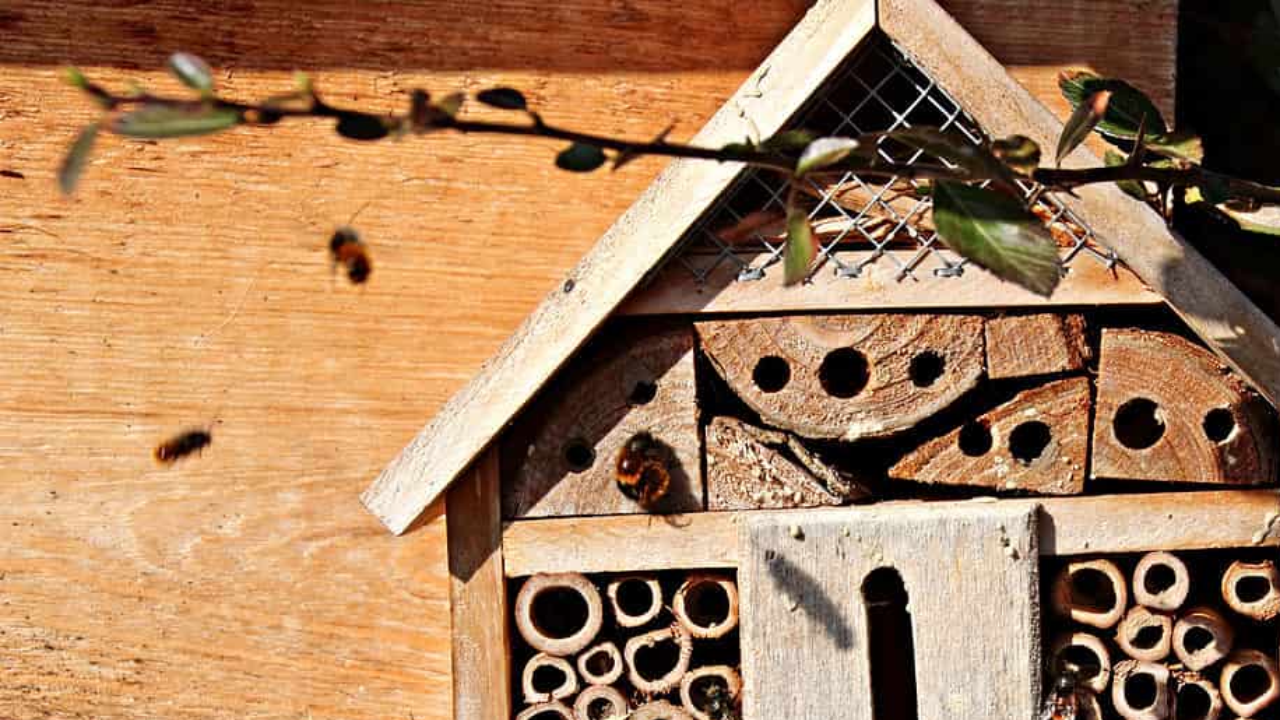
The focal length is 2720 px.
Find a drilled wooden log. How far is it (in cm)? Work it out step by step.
Location: (846, 368)
Opposite edges: (717, 368), (980, 368)
Apparent size = 980 - 717 = 263 px
True size ≈ 5.3 cm
Depth = focal length * true size / apparent size = 2720 * 5.3 / 263 = 54.8 cm
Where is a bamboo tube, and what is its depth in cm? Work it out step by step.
Location: (558, 613)
Opposite edges: (517, 606), (600, 620)
Apparent size = sqrt((600 - 517)^2 + (620 - 606)^2) = 84 px
True size ≈ 1.7 cm
Depth = focal length * true size / apparent size = 2720 * 1.7 / 84 = 55.0 cm
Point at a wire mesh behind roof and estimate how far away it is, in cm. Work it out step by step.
Location: (857, 197)
Opposite edges: (677, 249), (1008, 133)
Apparent size = sqrt((1008 - 677)^2 + (249 - 133)^2) = 351 px
True size ≈ 7.0 cm
Depth = focal length * true size / apparent size = 2720 * 7.0 / 351 = 54.2 cm
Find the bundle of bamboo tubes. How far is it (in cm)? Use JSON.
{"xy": [1166, 674], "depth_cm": 55.2}
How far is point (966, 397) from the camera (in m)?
0.556
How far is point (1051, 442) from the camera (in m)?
0.548
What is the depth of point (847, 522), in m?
0.544
